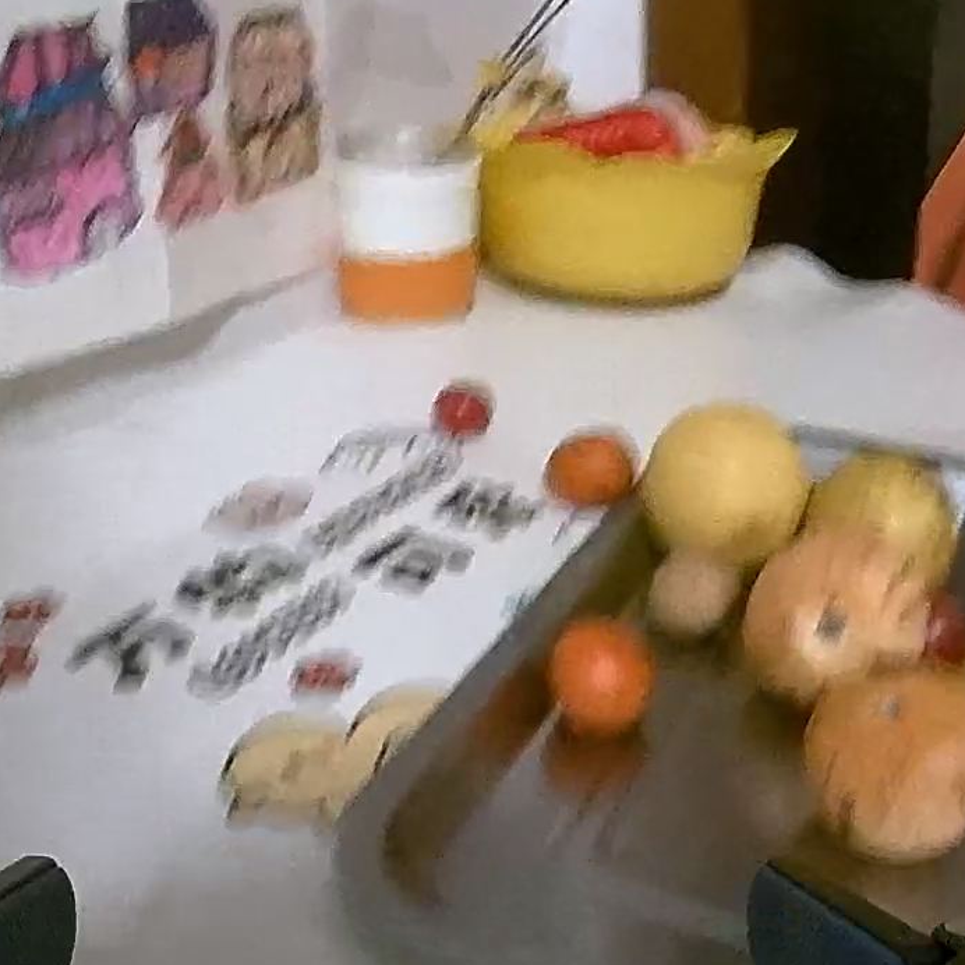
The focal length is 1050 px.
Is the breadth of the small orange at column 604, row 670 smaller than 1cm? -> No.
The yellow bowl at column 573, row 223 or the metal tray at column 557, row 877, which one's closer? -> The metal tray.
